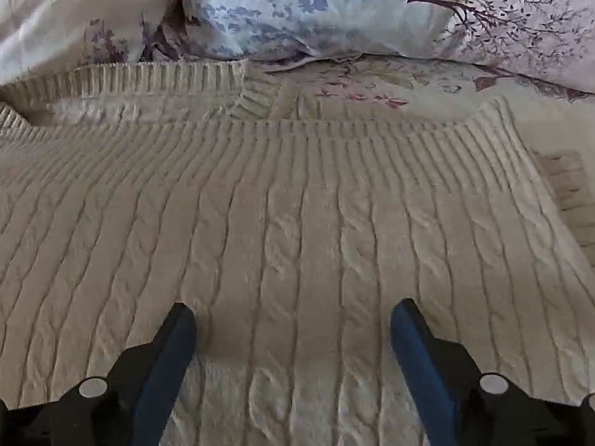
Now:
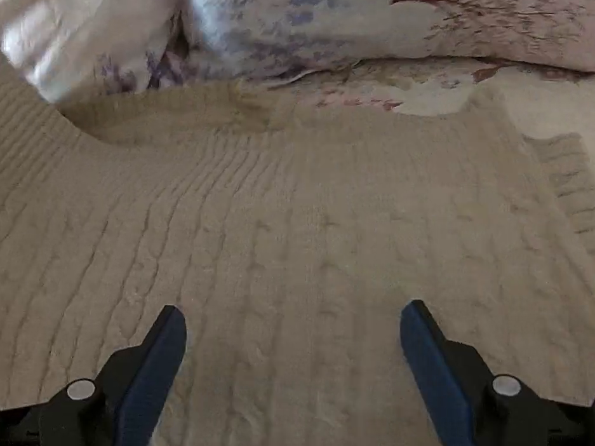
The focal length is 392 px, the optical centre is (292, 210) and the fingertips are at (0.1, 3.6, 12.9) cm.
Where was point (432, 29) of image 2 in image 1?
[443, 33]
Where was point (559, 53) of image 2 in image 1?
[558, 71]
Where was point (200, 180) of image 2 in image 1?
[197, 167]
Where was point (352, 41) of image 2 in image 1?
[361, 34]
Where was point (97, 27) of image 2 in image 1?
out of view
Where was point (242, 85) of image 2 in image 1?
[245, 67]
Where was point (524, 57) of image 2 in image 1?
[525, 70]
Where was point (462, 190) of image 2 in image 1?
[473, 198]
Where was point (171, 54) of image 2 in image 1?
[166, 27]
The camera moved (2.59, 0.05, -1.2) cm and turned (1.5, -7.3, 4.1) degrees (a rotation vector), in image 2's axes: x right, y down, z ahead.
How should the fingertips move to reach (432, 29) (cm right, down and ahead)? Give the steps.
Same point in image 1: (443, 33)
Lens distortion: large, but it mostly cancels out here
With the camera's turn undone = (443, 33) rotated by (-1.5, 7.3, -4.1) degrees = (488, 23)
Disparity in x = 488 - 432 = 56 px
Pixels from centre = 488 - 292 = 196 px
Depth = (focal length · move right - pixels from centre · move ahead) / disparity = (392 · 2.59 - 196 · (-1.2)) / 56 = (1015.28 - (-235.2)) / 56 = 1250.48 / 56 = 22.3 cm
Right of the camera ≈ 9.1 cm
Down from the camera ≈ -11.7 cm
From the fingertips = (right, down, depth) - fingertips = (9.1, -11.7, 22.3) - (0.1, 3.6, 12.9) = (9.0, -15.3, 9.4) cm
Between the fingers? no
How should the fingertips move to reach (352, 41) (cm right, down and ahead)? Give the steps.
Same point in image 1: (361, 34)
Lens distortion: large, but it mostly cancels out here
With the camera's turn undone = (361, 34) rotated by (-1.5, 7.3, -4.1) degrees = (400, 35)
Disparity in x = 400 - 352 = 48 px
Pixels from centre = 400 - 292 = 108 px
Depth = (focal length · move right - pixels from centre · move ahead) / disparity = (392 · 2.59 - 108 · (-1.2)) / 48 = (1015.28 - (-129.6)) / 48 = 1144.88 / 48 = 23.9 cm
Right of the camera ≈ 3.9 cm
Down from the camera ≈ -11.2 cm
From the fingertips = (right, down, depth) - fingertips = (3.9, -11.2, 23.9) - (0.1, 3.6, 12.9) = (3.8, -14.8, 11.0) cm
Between the fingers? no
